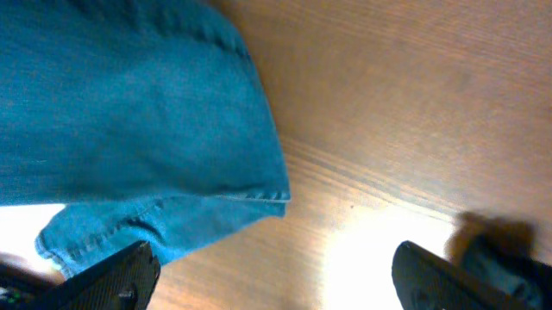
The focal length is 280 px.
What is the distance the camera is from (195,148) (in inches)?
13.91

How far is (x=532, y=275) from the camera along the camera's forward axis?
28.2 cm

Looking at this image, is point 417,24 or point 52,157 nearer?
point 417,24

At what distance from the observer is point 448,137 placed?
1.031ft

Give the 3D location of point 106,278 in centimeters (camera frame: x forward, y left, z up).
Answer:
(6.9, 4.1, -3.1)

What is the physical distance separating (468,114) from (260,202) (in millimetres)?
261

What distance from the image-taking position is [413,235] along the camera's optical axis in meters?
0.342

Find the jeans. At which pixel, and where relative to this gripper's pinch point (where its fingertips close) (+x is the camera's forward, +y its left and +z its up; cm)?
[129, 112], offset (24.8, 17.7, 8.6)

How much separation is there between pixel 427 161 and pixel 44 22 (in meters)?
0.453

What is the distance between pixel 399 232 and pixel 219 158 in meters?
0.242

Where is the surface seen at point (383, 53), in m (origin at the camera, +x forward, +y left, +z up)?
(0.308, -0.121, 0.111)

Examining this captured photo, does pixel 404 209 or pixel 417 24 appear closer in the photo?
pixel 417 24

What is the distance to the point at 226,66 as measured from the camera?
0.326 metres

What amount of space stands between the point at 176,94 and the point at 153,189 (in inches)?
5.09

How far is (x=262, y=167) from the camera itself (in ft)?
1.154

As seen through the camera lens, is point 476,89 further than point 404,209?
No

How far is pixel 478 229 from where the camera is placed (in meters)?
0.329

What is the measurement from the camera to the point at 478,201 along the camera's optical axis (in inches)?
12.69
